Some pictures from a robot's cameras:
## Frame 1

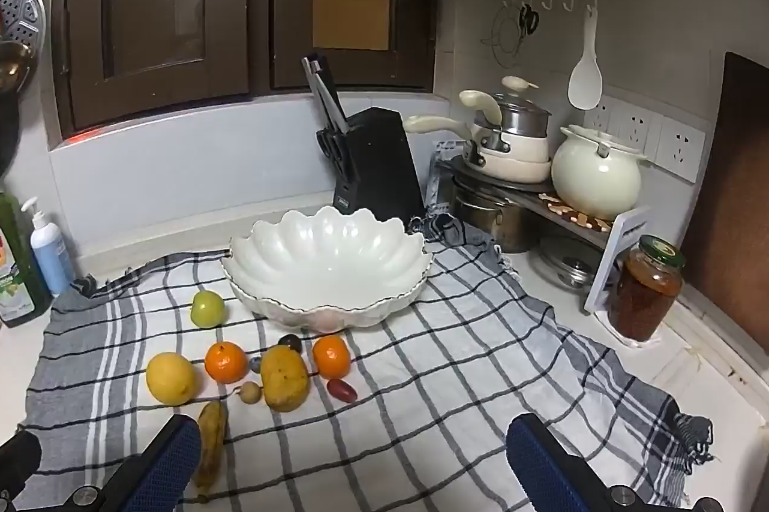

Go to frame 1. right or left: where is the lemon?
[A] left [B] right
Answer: [A]
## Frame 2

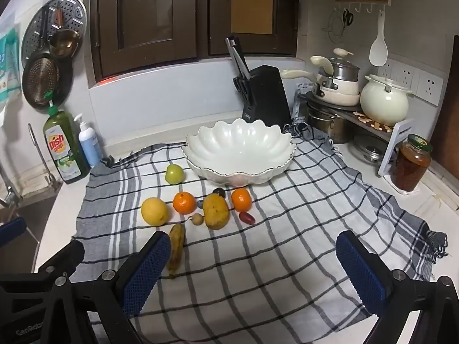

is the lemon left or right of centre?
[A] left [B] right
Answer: [A]
